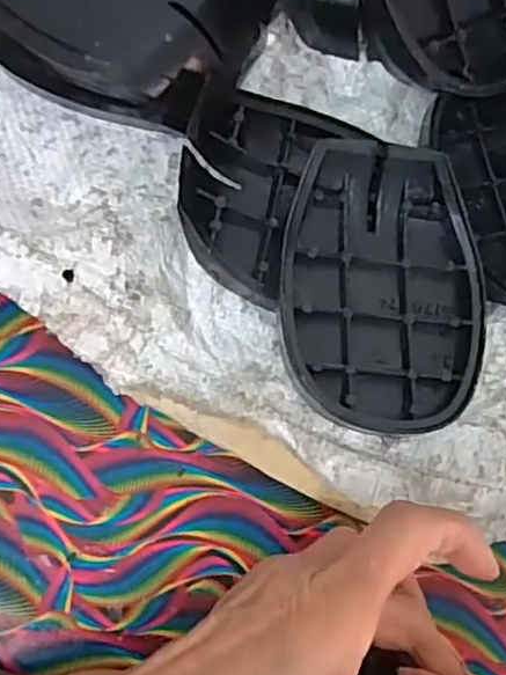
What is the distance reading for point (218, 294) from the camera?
1.080 ft

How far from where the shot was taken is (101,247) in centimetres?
31.5

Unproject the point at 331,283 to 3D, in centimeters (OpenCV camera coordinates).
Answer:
(3.6, -2.4, 31.7)

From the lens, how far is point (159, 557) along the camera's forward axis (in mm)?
301

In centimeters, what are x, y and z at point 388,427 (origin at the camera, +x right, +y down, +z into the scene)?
(5.9, 4.0, 29.8)

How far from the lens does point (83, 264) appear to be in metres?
0.310

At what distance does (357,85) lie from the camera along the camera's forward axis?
13.79 inches

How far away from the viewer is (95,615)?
0.957 feet

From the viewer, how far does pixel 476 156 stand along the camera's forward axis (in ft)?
1.122

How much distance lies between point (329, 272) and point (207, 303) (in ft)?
0.191

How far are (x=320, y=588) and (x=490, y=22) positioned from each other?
0.244 metres

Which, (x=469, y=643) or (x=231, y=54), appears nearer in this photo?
(x=469, y=643)

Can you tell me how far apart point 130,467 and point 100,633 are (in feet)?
0.230

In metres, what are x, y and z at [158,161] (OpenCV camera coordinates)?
(-0.044, -0.082, 0.339)

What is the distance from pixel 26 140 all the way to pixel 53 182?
0.025 meters

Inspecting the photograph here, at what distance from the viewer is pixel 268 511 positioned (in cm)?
30.6

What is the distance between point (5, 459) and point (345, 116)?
22.6 centimetres

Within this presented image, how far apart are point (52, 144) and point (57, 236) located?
51 mm

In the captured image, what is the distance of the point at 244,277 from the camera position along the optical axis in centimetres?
32.5
